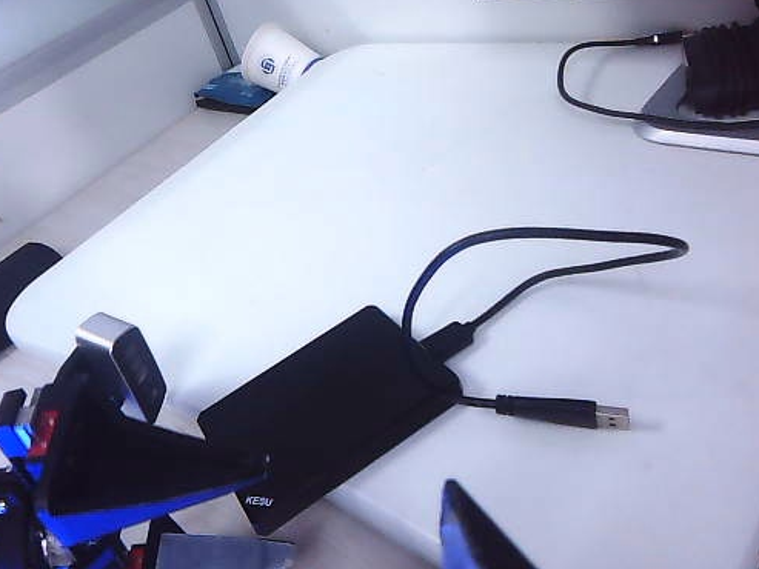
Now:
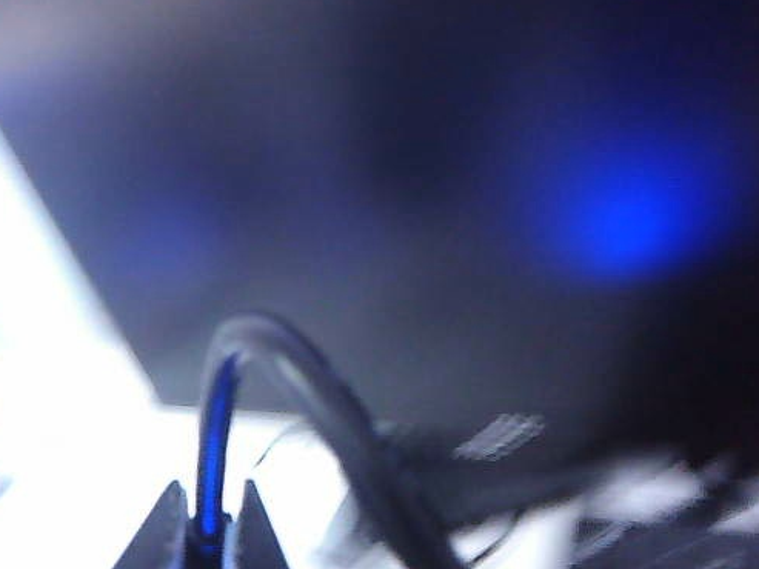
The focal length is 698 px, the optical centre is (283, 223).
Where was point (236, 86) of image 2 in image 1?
out of view
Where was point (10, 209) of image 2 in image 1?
out of view
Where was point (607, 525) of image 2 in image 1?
out of view
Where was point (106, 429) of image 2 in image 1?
[373, 43]
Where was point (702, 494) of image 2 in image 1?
out of view
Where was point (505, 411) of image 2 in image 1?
out of view
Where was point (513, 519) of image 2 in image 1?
out of view
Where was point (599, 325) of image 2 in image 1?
out of view
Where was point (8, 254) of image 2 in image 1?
out of view
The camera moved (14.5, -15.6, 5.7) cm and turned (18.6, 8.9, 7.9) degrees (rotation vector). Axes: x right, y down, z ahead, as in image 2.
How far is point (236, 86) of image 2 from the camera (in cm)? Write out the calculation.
Same point in image 1: out of view, so can't triangulate
Depth by eye: about 32.7 cm
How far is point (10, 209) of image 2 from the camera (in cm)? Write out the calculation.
Same point in image 1: out of view, so can't triangulate
Depth by eye: about 65.8 cm
